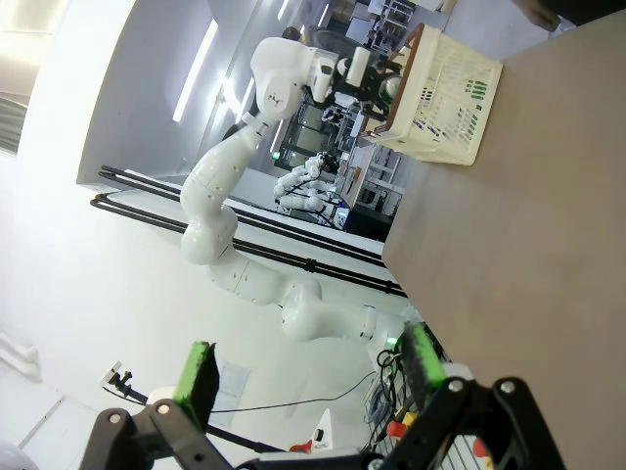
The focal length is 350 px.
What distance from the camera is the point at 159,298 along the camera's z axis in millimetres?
1921

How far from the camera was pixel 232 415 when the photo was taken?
2.165m

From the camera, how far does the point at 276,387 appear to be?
2116 millimetres

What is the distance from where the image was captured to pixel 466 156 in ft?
2.209

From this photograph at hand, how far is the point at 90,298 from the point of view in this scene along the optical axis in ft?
6.253

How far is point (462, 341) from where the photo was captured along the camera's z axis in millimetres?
528

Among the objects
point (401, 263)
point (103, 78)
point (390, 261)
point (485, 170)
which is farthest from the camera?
point (103, 78)

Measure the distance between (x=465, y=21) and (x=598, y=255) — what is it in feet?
14.299

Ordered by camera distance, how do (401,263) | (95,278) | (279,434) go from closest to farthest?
(401,263)
(95,278)
(279,434)

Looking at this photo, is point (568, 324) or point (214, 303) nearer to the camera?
point (568, 324)

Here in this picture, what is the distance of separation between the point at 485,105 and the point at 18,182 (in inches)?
100.21

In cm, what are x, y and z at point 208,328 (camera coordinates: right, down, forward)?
(-61.7, 51.3, 198.3)

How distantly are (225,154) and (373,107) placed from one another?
0.345 m

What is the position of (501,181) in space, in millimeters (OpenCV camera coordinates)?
(330, -105, 551)

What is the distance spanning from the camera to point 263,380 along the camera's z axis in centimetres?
209.6

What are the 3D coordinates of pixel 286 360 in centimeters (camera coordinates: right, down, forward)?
(-16.5, 72.9, 207.4)

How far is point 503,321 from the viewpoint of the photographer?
1.444 feet

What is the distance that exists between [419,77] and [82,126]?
190.9 centimetres

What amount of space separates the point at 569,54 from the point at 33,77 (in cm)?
332.9

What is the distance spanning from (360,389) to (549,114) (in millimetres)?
2060

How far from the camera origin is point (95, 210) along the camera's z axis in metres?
1.785

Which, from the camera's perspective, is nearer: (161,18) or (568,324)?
(568,324)

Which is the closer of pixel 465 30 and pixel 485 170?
pixel 485 170
